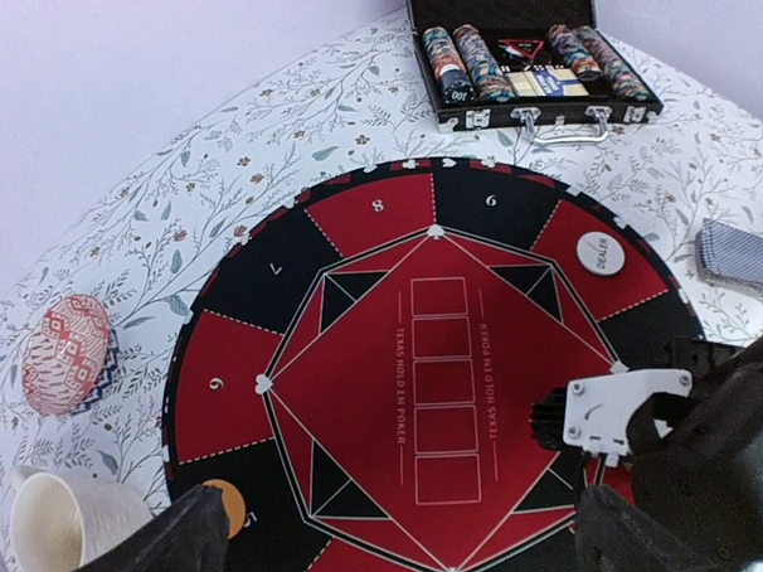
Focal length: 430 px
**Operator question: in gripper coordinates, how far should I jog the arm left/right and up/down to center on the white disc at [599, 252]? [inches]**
7.2 in to the right / 1.3 in down

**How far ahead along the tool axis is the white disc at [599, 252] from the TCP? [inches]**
approx. 11.2 in

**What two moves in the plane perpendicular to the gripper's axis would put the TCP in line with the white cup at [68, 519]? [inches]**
10.9 in to the left / 7.4 in down

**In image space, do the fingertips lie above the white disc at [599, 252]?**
no

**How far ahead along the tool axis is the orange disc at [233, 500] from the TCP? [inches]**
approx. 5.0 in

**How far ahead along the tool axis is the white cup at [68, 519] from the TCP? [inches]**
approx. 3.3 in

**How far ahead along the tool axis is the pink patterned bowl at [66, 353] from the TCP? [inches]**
approx. 8.5 in

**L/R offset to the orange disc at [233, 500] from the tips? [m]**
0.125 m to the left

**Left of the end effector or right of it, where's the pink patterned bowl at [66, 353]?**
left

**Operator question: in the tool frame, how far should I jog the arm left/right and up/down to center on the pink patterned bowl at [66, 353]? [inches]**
13.0 in to the left / 4.2 in down

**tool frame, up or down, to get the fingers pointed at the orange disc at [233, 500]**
down

